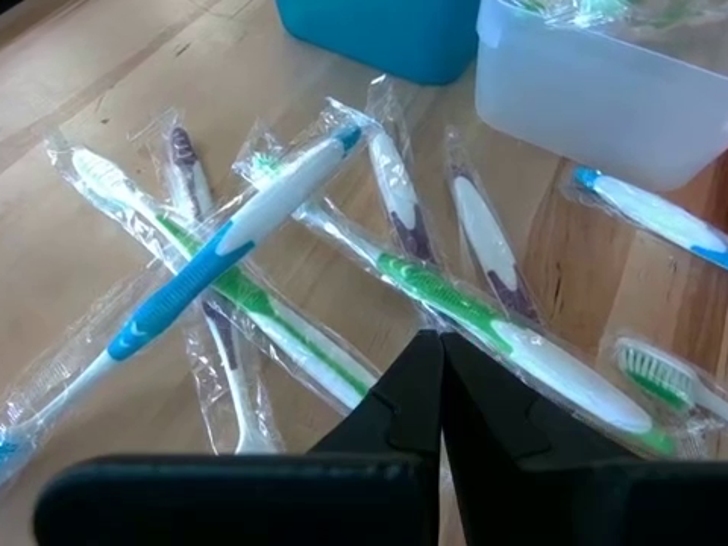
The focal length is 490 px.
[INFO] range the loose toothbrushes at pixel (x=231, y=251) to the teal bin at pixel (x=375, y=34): 144 millimeters
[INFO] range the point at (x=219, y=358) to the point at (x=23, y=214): 120 millimeters
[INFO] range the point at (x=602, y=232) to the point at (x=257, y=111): 176 millimeters
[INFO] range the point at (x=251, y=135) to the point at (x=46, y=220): 95 millimeters
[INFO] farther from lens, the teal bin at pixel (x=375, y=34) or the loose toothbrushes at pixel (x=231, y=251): The teal bin
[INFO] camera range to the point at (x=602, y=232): 212 millimeters
